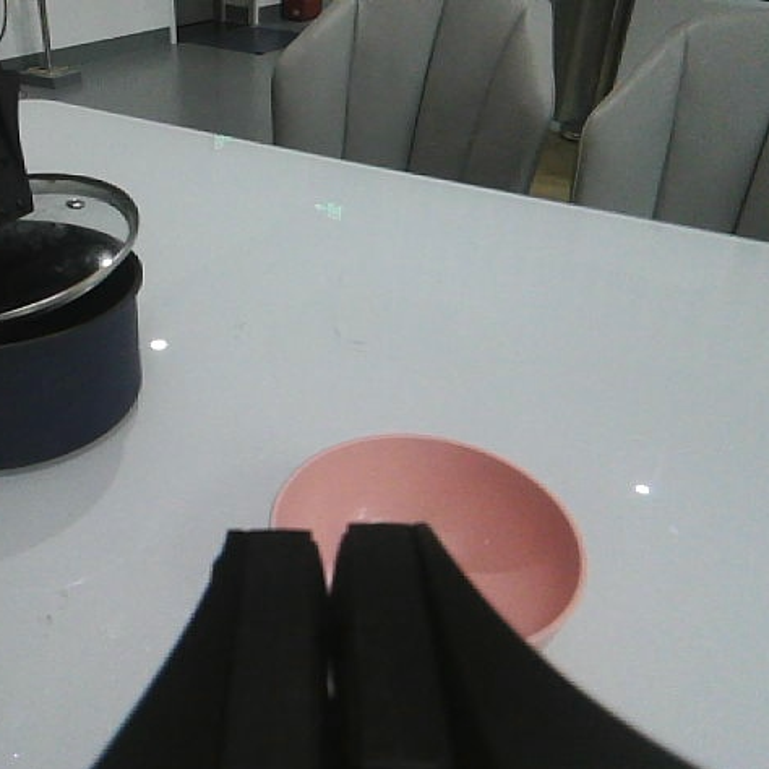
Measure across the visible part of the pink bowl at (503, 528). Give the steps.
Actual size ≈ 13.1 cm
Edges: (291, 477), (583, 571)
Size in the image = √((583 − 291)² + (571 − 477)²) = 307 px
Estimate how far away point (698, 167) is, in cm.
119.8
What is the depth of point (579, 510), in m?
0.452
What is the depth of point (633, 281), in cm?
71.2
